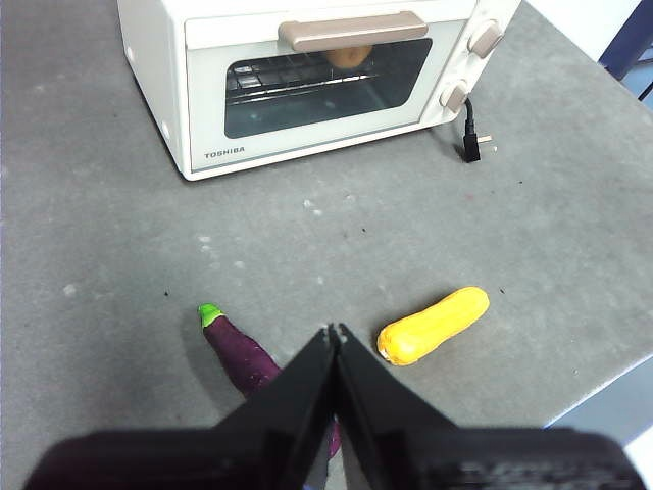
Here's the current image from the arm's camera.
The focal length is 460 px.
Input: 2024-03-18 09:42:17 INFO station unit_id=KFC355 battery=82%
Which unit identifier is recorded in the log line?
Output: KFC355
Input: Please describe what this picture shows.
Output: The picture shows a white Toshiba toaster oven on a dark grey surface, with a purple eggplant and an elongated yellow item in front of it and a dark gripper at the bottom edge.
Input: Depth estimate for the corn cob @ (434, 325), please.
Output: 42.7 centimetres
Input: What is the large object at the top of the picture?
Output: It is a white toaster oven.
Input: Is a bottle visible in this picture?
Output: No, there is no bottle visible.
